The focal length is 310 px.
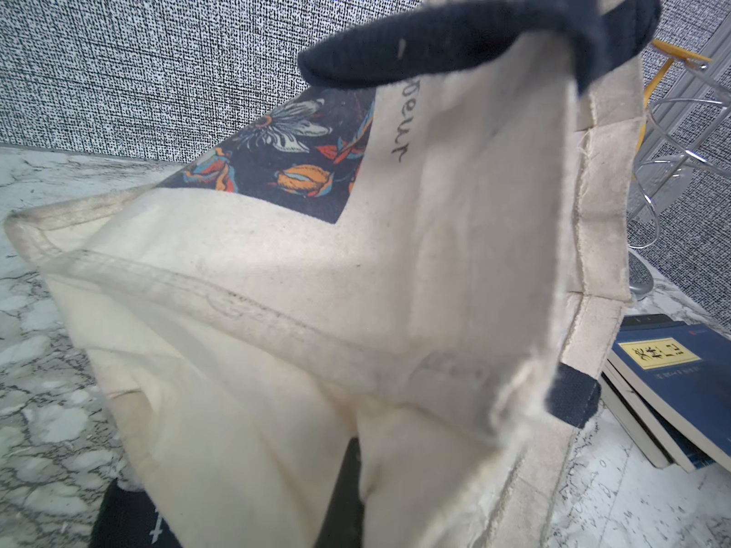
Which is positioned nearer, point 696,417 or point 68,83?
point 696,417

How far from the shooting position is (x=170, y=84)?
0.395m

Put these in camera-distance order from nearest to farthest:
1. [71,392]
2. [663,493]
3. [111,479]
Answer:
[111,479] → [71,392] → [663,493]

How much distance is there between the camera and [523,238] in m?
0.063

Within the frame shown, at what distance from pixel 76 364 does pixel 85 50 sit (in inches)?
14.03

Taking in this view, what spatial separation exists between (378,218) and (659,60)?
74.7cm

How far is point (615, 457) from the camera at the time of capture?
0.276 meters

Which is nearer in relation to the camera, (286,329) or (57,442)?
(286,329)

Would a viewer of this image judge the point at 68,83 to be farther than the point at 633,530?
Yes

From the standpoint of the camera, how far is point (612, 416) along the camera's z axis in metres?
0.306

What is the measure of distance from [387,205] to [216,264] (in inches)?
2.51

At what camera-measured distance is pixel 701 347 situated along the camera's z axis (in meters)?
0.362

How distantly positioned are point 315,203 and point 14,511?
230mm

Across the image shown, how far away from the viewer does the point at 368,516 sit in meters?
0.064

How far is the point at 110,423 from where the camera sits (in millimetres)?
198

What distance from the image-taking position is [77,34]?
0.344 m

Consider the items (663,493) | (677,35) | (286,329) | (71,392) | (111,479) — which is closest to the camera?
(286,329)

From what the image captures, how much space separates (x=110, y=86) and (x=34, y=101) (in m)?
0.090

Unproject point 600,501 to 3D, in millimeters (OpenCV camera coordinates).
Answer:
(188, 171, 247)

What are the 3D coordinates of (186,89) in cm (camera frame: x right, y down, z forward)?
(-23.8, -23.0, 40.4)

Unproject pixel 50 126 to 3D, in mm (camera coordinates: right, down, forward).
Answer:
(-405, -178, 386)

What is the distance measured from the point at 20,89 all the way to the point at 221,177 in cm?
45.4

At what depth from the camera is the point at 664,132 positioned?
60.4cm
